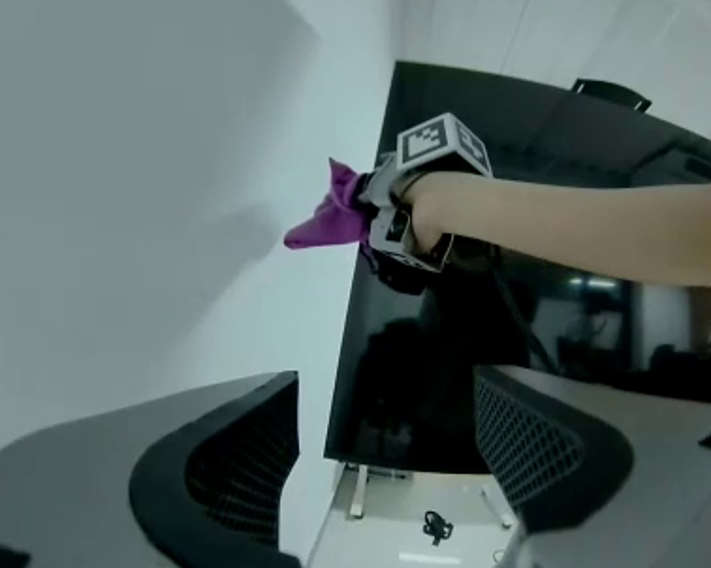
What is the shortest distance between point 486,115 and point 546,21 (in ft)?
5.231

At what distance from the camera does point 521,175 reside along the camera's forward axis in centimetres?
42.2

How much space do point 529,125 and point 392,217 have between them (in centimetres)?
39.5

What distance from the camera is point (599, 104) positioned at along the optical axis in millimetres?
409

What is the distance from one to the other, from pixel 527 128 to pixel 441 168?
1.113 ft

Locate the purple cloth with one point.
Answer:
(330, 219)

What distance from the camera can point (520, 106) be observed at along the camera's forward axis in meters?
0.433

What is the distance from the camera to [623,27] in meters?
0.809

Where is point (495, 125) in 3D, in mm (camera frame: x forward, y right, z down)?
(436, 260, -293)

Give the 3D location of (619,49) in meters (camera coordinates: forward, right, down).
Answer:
(0.956, 1.664, -1.430)

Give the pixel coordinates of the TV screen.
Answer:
(548,299)

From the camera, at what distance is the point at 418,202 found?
265 millimetres

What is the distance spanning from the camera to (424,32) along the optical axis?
135.2 centimetres

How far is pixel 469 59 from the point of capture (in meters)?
1.464

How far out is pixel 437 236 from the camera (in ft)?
0.919
